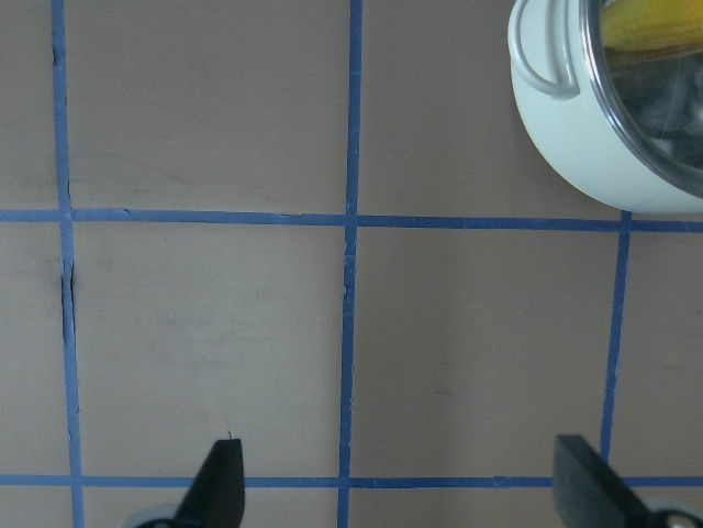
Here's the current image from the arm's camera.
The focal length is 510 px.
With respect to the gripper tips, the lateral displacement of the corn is 7.0 in right.
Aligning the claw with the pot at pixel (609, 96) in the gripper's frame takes 5.4 in right and 5.6 in up.
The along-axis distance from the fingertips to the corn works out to 8.1 in.
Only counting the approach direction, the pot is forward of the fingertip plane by 6.1 in.
